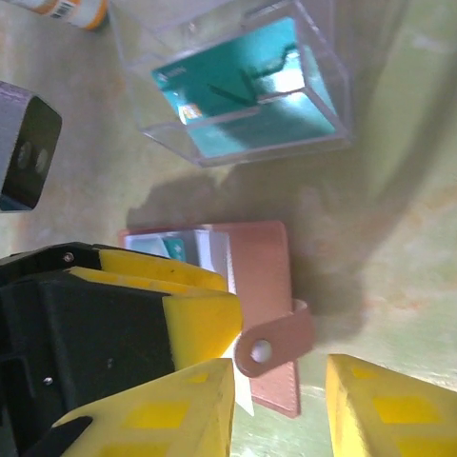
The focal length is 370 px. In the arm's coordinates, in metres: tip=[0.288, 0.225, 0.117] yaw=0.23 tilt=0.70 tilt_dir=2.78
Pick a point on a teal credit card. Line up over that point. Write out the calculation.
Teal credit card: pixel (242, 95)
Spot straight below the gripper: (400, 291)
Error right in the image: about -0.064 m
Error up in the image: about 0.095 m
Image right, in the arm's axes = (cos(yaw), sin(yaw)) = (cos(0.23), sin(0.23)) = (0.974, 0.228)
Image up, in the arm's axes = (-sin(yaw), cos(yaw)) = (-0.228, 0.974)
Move = error right * image right + error up * image up = -0.064 * (0.974, 0.228) + 0.095 * (-0.228, 0.974) = (-0.084, 0.078) m
Target = tip + move = (0.288, 0.225) + (-0.084, 0.078) = (0.204, 0.303) m
Distance to move = sqrt((-0.084)^2 + 0.078^2) = 0.115 m
Lined up before moving (within 0.02 m)? 0.115 >= 0.02, so no
